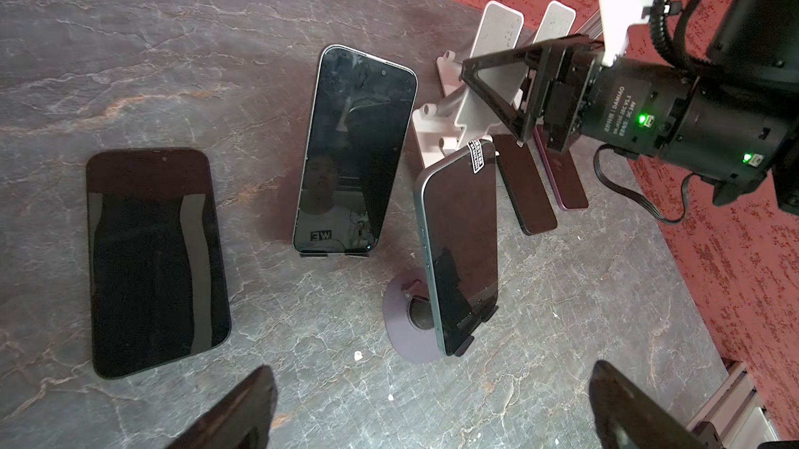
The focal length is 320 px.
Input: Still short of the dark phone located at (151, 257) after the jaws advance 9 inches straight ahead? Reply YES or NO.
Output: NO
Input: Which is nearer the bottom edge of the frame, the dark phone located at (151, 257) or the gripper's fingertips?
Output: the gripper's fingertips
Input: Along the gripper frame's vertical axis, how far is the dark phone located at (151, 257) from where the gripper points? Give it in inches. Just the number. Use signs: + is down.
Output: +1.8
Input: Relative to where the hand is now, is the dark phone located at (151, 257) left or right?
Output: left
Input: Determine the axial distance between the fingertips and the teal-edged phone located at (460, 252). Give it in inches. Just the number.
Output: 4.6
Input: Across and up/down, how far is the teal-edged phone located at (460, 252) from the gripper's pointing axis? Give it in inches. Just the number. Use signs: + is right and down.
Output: [+0.8, +1.6]
